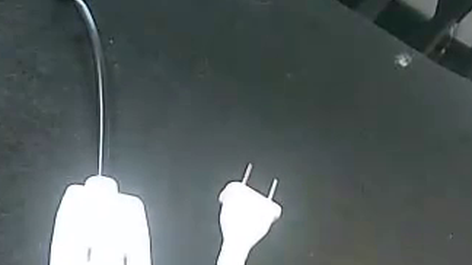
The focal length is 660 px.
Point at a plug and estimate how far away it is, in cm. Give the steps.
Pixel: (249, 213)
Edges: (220, 210), (262, 238)
Span in the image = √((262 − 220)² + (238 − 210)²) = 50 px
Physical span ≈ 2.0 cm
Depth = focal length × physical span ÷ span in the image = 660 × 2.0 ÷ 50 = 26.4 cm
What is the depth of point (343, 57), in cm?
37.3
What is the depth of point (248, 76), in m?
0.330
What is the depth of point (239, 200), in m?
0.263
